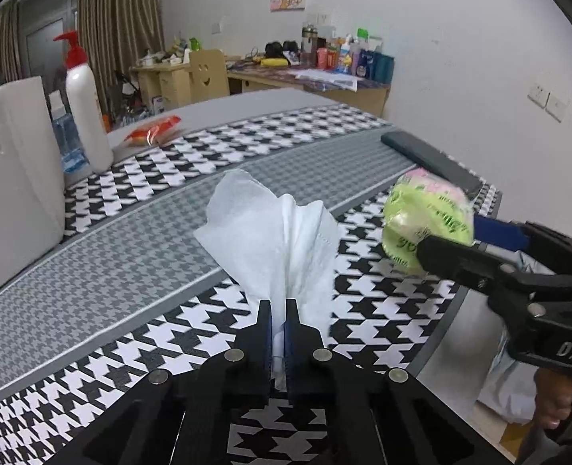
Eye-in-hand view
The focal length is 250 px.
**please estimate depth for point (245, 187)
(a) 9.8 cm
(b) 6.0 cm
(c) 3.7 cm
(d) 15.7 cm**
(d)

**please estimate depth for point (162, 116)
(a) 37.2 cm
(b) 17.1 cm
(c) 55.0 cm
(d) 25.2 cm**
(a)

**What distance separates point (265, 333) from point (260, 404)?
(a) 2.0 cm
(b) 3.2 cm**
(b)

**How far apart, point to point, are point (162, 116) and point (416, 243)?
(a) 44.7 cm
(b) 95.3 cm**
(a)

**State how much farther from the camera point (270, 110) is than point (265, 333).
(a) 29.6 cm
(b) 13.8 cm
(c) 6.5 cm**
(a)

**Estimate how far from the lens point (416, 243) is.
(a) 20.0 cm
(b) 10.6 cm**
(b)

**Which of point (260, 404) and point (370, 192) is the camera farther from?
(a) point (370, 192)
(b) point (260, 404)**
(a)

